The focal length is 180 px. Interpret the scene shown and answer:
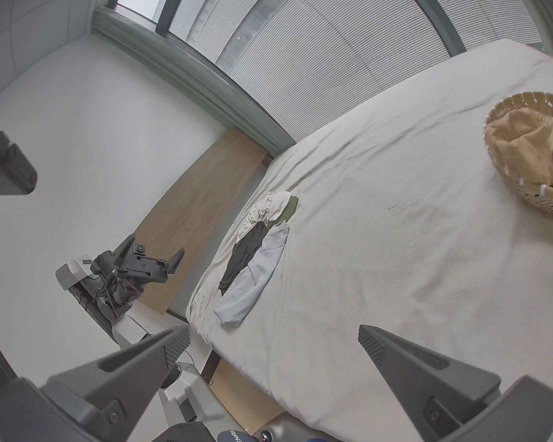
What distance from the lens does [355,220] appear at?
0.44 m

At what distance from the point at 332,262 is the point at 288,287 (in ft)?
0.46

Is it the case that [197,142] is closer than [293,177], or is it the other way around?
[293,177]

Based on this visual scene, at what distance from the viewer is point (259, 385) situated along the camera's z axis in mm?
313

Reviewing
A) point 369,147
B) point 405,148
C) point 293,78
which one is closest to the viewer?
point 405,148

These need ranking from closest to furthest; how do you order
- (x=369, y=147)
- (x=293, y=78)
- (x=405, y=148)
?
1. (x=405, y=148)
2. (x=369, y=147)
3. (x=293, y=78)

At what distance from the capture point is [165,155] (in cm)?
114.7

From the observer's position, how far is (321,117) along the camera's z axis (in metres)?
1.24

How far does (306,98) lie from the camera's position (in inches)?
46.89

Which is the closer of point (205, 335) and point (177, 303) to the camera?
point (205, 335)

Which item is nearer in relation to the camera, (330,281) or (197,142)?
(330,281)

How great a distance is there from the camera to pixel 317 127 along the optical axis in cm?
130.9

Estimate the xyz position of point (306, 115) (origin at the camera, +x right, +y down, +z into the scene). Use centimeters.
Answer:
(22.9, -80.3, 128.7)

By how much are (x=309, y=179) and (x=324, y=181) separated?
0.11 metres

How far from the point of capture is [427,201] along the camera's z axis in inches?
12.01

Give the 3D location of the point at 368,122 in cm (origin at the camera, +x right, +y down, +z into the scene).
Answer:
(41.0, -44.4, 71.4)

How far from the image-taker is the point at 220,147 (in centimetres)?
134.9

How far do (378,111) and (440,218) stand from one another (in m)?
0.70

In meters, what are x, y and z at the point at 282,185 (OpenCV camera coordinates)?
(0.031, -0.191, 0.976)

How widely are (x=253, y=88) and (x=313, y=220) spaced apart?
130.6 cm

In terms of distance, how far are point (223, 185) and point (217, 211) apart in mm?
209

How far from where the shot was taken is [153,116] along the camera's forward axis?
1.14 meters

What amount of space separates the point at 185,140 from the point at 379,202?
1.40m
